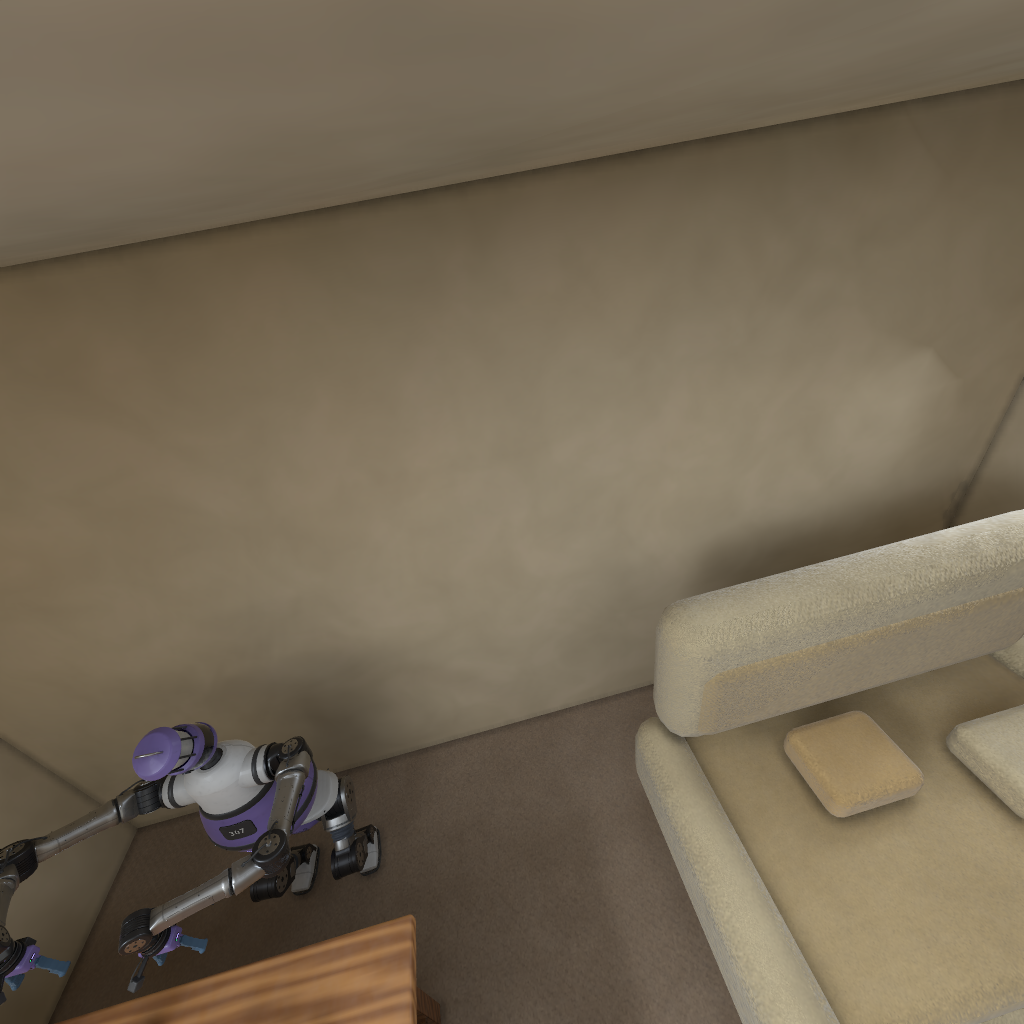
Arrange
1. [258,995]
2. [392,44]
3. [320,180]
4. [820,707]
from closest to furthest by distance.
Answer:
[392,44], [320,180], [258,995], [820,707]

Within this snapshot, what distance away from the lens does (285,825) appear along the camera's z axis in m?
1.374

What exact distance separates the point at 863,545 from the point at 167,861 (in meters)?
4.248

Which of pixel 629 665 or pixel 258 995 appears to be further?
pixel 629 665

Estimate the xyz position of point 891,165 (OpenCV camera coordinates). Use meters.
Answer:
(1.262, -1.153, 1.453)

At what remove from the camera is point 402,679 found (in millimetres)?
2327

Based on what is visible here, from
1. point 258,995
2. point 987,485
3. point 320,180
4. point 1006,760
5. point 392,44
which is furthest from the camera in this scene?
point 987,485

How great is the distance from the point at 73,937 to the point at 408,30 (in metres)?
3.622

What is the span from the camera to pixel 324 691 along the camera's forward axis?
7.419ft

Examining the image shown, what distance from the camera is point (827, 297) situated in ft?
5.427

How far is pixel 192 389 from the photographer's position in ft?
4.616

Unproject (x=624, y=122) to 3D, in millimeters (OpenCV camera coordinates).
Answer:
(193, -668, 750)

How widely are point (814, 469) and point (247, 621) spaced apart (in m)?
2.718

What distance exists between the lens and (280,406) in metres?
1.485

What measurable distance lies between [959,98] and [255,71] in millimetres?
2194

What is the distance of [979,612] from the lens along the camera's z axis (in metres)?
1.672

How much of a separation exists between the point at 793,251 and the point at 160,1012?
323.7 centimetres

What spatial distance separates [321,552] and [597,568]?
1.273 meters

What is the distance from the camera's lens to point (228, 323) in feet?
4.366

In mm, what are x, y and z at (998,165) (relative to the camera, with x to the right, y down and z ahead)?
(1692, -1205, 1519)

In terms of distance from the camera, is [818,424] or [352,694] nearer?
[818,424]

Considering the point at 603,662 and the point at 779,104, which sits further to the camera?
the point at 603,662

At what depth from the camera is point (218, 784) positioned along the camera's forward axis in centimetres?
151.0
